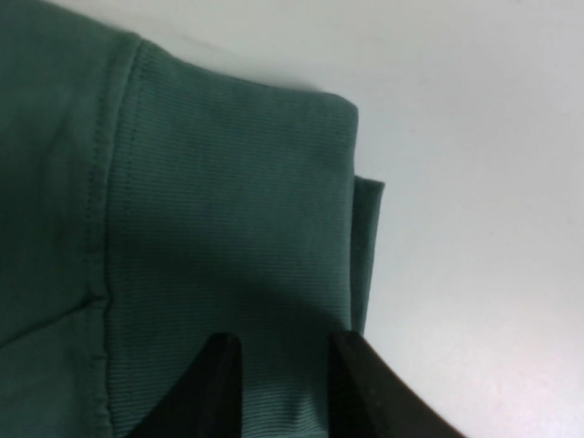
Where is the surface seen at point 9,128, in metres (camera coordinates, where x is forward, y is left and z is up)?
(0.110, 0.057, 0.018)

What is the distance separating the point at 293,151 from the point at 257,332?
41 mm

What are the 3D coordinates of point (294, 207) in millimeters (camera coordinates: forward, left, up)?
(121, -1, 2)

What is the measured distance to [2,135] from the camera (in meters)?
0.110

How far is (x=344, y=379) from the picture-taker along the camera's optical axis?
0.331 ft

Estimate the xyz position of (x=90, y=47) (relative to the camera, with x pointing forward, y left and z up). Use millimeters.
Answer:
(113, 41, 35)

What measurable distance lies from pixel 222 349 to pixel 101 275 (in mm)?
32

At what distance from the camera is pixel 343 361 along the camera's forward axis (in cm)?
10.1

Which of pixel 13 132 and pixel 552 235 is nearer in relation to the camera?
pixel 13 132

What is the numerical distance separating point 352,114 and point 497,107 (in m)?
0.038

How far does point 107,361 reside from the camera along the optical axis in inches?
4.54

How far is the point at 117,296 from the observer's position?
11.5cm

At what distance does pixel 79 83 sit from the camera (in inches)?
4.39

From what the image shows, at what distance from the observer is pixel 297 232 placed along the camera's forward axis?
0.121 meters

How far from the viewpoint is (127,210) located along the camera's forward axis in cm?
11.3

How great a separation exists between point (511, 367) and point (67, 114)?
12.1 centimetres

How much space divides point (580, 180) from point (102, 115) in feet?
0.383

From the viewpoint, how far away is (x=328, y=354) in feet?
0.400

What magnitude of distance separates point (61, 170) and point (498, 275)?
0.348ft

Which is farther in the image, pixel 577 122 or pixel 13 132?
pixel 577 122
